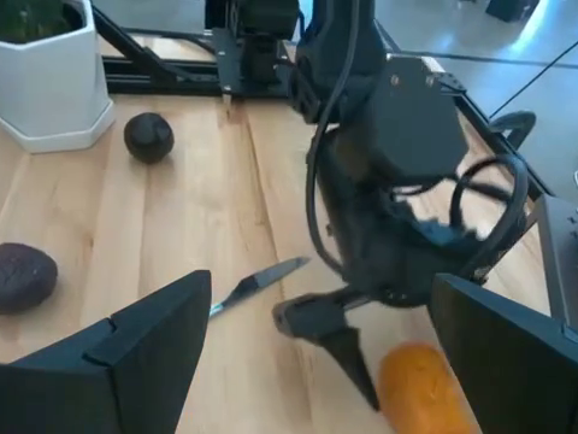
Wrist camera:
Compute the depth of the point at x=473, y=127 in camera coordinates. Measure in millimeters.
662 mm.
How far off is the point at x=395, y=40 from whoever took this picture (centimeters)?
306.8 cm.
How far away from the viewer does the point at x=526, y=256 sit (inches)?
18.7 in.
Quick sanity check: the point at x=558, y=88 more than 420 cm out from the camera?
No.
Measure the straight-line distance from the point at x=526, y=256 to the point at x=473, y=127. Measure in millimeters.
275 mm.
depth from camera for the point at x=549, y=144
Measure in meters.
2.362 m.
